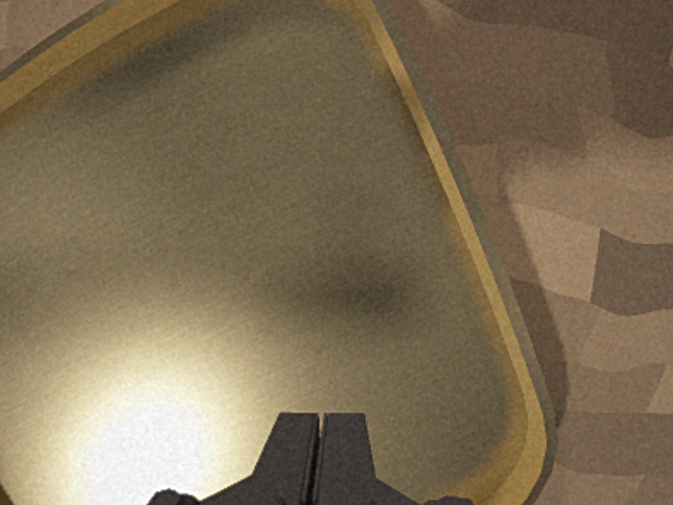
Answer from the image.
Please tell me the depth of pixel [231, 364] as seen from the camera. Give it in meters. 0.19
So how far away from us is the tray near [198, 267] in this picture? Give it in meters. 0.19
what's the real distance the tray near [198, 267] to pixel [41, 227]
Give it in meters. 0.08
Estimate the distance that separates pixel [347, 116] and pixel [383, 183]. Give it in meters. 0.03
